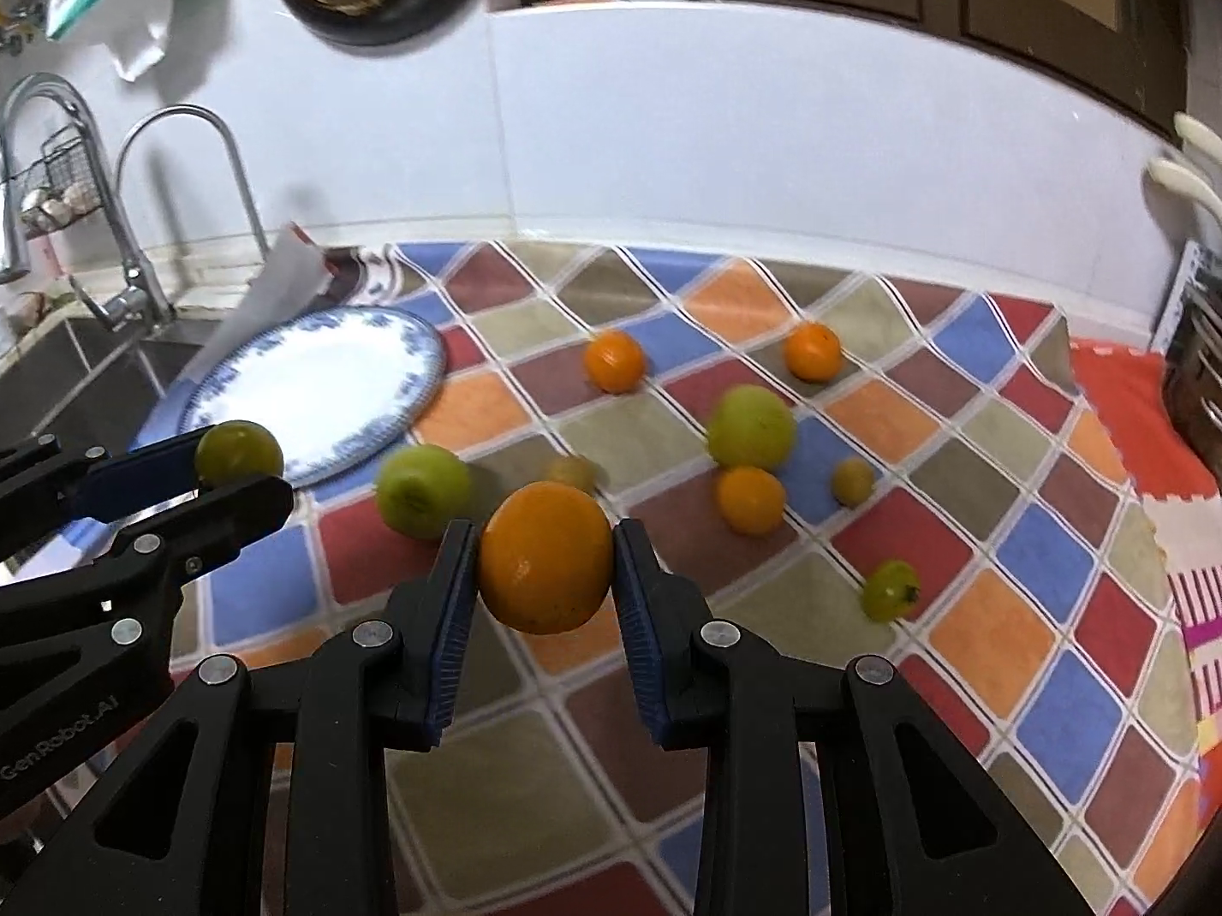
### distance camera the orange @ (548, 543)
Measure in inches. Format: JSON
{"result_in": 4.2}

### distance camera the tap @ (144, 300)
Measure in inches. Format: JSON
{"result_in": 21.1}

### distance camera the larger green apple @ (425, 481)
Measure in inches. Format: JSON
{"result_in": 9.7}

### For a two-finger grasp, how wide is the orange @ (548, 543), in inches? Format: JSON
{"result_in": 1.1}

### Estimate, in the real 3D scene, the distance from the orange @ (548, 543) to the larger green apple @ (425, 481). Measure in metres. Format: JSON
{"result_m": 0.150}

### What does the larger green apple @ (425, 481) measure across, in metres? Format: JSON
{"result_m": 0.047}

